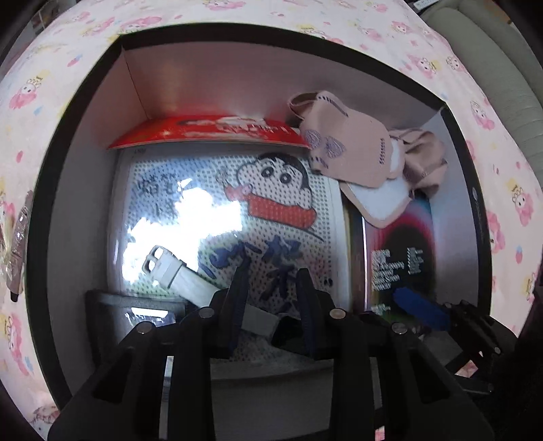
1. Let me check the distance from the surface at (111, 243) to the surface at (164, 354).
Roughly 90mm in a straight line.
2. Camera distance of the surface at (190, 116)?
161mm.
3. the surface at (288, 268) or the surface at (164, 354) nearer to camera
The nearer one is the surface at (164, 354).
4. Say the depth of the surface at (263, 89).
Close to 140mm.
